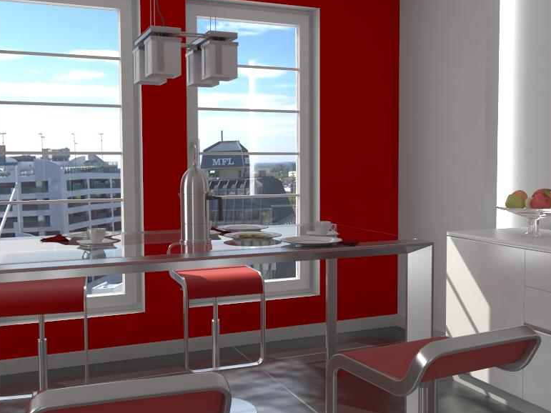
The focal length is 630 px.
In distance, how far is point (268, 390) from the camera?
3.59m

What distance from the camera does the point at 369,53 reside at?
188 inches

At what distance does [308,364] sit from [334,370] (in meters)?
2.29

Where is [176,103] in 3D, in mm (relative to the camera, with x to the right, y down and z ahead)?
(-655, -682, 4204)

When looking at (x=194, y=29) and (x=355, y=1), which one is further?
(x=355, y=1)

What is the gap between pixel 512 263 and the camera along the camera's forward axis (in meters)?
3.22

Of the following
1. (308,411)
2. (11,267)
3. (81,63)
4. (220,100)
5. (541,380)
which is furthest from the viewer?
(220,100)

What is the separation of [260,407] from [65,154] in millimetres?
2013

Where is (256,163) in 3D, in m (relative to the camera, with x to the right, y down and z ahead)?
(-0.14, -0.31, 4.59)

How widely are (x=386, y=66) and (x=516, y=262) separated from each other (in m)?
2.16

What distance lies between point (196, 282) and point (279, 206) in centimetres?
176

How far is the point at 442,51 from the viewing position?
4404 mm

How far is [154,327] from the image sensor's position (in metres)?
4.24

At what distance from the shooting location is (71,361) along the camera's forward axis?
4.02m

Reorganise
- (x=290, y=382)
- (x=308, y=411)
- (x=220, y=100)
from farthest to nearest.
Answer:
(x=220, y=100) → (x=290, y=382) → (x=308, y=411)

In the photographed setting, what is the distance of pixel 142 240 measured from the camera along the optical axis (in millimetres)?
2323

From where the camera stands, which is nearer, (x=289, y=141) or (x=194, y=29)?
(x=194, y=29)

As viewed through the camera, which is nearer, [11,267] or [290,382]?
[11,267]

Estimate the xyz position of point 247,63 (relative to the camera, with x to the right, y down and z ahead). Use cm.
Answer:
(-20, -102, 451)

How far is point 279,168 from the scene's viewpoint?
15.3 feet

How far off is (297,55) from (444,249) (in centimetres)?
176

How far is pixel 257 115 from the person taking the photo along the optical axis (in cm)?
457

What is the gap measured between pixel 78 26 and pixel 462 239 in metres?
2.71
